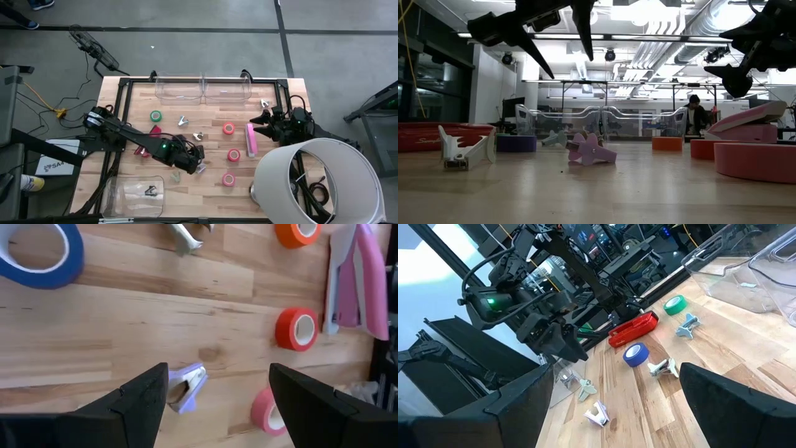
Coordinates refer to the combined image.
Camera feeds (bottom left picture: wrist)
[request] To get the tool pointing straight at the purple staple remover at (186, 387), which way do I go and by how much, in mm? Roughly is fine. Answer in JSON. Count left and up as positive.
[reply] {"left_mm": 26, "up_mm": -71}
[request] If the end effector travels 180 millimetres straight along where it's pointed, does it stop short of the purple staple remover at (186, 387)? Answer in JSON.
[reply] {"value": false}
